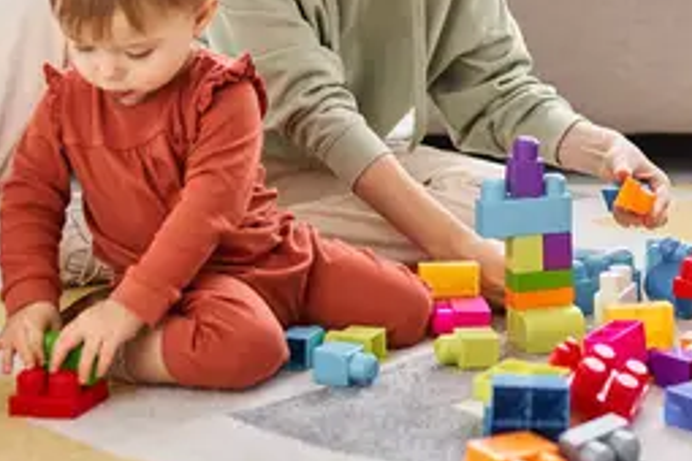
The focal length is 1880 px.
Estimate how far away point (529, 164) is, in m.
1.86
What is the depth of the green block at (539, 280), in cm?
189.8
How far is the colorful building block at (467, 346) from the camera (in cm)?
185.9
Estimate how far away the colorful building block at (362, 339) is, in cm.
187.8
